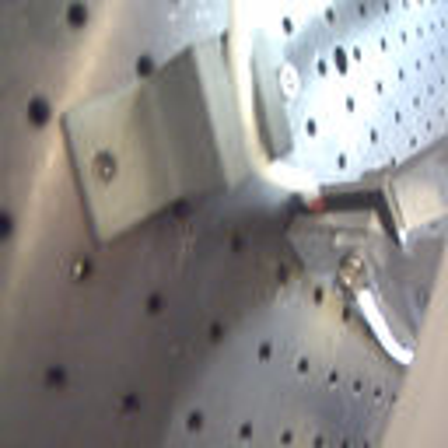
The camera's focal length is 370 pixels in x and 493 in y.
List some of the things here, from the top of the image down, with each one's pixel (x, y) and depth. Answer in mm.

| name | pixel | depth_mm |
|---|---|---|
| metal screw | [288, 82] | 135 |
| gray metal bracket | [138, 148] | 102 |
| metal screw | [106, 166] | 104 |

